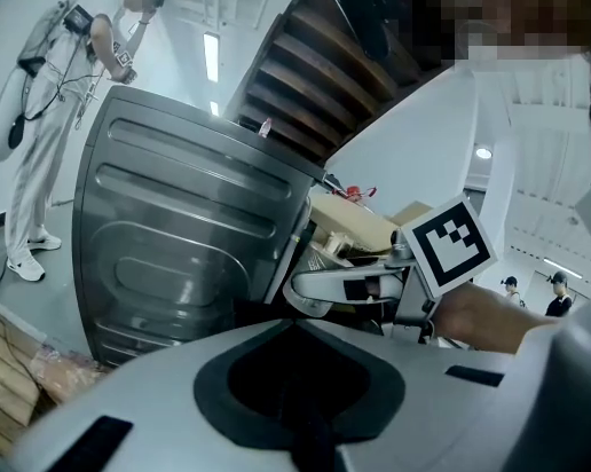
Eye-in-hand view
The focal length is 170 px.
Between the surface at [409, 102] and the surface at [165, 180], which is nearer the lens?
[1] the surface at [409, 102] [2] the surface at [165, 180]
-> 2
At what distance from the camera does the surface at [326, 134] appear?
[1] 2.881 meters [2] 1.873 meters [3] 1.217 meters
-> 2
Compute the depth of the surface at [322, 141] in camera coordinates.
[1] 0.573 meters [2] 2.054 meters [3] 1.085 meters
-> 2
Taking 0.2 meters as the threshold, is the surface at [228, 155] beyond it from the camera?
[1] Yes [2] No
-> 1
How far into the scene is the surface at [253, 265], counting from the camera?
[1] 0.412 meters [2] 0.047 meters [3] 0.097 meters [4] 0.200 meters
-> 1
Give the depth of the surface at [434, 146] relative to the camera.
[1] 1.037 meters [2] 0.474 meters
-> 1
